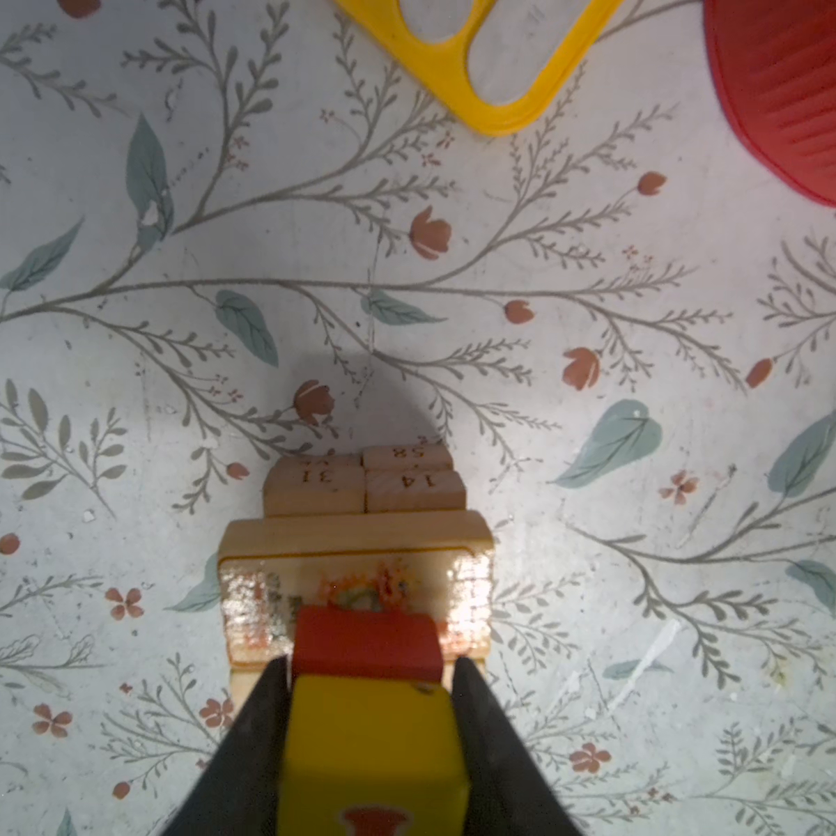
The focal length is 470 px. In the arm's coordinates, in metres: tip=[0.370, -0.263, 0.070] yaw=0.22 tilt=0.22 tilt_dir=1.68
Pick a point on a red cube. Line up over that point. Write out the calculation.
Red cube: pixel (366, 641)
Going straight down, the gripper lands at: (364, 690)
Offset right in the image ≈ 0.000 m
Offset up in the image ≈ 0.008 m
Image right, in the arm's axes = (cos(yaw), sin(yaw)) = (cos(0.22), sin(0.22)) = (0.976, 0.218)
Image up, in the arm's axes = (-sin(yaw), cos(yaw)) = (-0.218, 0.976)
Move = offset right · image right + offset up · image up = 0.000 · (0.976, 0.218) + 0.008 · (-0.218, 0.976) = (-0.002, 0.008) m
New position = tip + move = (0.370, -0.263) + (-0.002, 0.008) = (0.368, -0.255) m
Length of the move = √((-0.002)² + 0.008²) = 0.008 m
Already lined up (within 0.02 m)? 0.008 < 0.02, so yes
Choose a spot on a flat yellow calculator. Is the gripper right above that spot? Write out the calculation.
Flat yellow calculator: pixel (481, 58)
Going straight down, the gripper lands at: (364, 690)
Offset right in the image ≈ 0.028 m
Offset up in the image ≈ 0.120 m
Image right, in the arm's axes = (cos(yaw), sin(yaw)) = (cos(0.22), sin(0.22)) = (0.976, 0.218)
Image up, in the arm's axes = (-sin(yaw), cos(yaw)) = (-0.218, 0.976)
Move = offset right · image right + offset up · image up = 0.028 · (0.976, 0.218) + 0.120 · (-0.218, 0.976) = (0.001, 0.123) m
New position = tip + move = (0.370, -0.263) + (0.001, 0.123) = (0.371, -0.140) m
Length of the move = √(0.001² + 0.123²) = 0.123 m
Lined up (within 0.02 m)? 0.123 ≥ 0.02, so no
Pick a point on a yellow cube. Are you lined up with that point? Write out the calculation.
Yellow cube: pixel (372, 753)
Going straight down, the gripper lands at: (364, 690)
Offset right in the image ≈ 0.000 m
Offset up in the image ≈ 0.006 m (measured parallel to the ground, though from here the point appears below the landing spot)
Image right, in the arm's axes = (cos(yaw), sin(yaw)) = (cos(0.22), sin(0.22)) = (0.976, 0.218)
Image up, in the arm's axes = (-sin(yaw), cos(yaw)) = (-0.218, 0.976)
Move = offset right · image right + offset up · image up = 0.000 · (0.976, 0.218) + 0.006 · (-0.218, 0.976) = (-0.001, 0.006) m
New position = tip + move = (0.370, -0.263) + (-0.001, 0.006) = (0.369, -0.257) m
Length of the move = √((-0.001)² + 0.006²) = 0.006 m
Lined up (within 0.02 m)? 0.006 < 0.02, so yes
